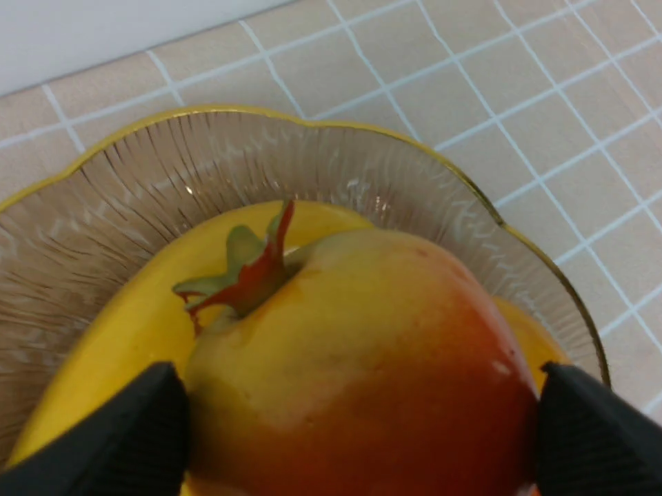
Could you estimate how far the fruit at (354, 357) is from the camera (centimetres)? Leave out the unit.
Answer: 9.9
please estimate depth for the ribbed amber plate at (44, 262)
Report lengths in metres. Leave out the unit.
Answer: 0.214
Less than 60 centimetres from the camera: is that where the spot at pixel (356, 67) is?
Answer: yes
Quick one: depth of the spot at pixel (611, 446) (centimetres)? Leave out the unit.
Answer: 8.6
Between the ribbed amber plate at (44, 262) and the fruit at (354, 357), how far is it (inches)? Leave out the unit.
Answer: 6.0
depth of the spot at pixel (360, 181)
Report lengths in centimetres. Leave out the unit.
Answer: 26.1
